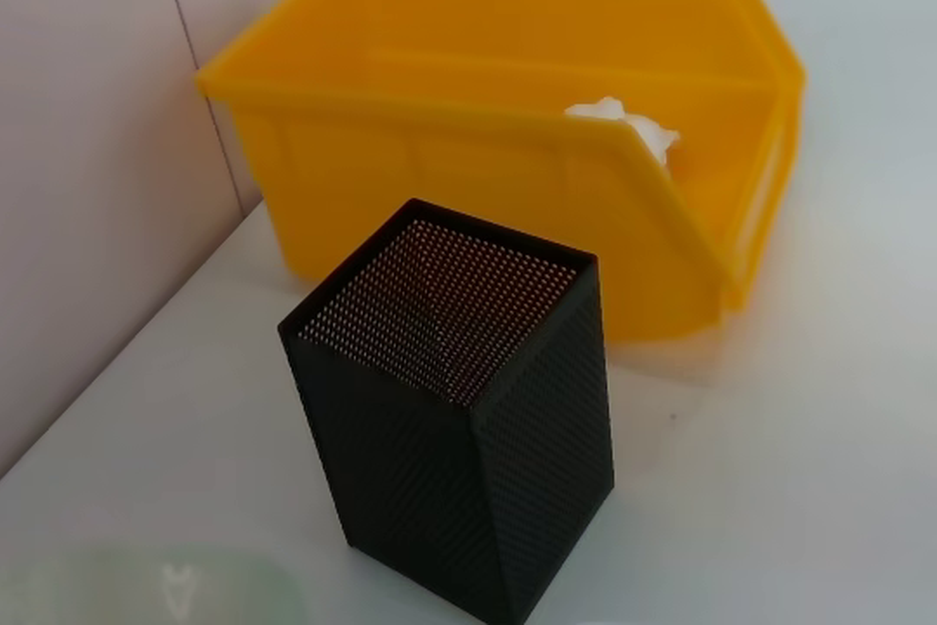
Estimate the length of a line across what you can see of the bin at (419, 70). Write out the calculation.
Physical size ≈ 23.8 cm
Edge pixels: (239, 132), (796, 143)
Apparent size = √((796 − 239)² + (143 − 132)²) = 557 px
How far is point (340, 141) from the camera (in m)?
0.42
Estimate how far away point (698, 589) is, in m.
0.34
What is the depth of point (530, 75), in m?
0.51
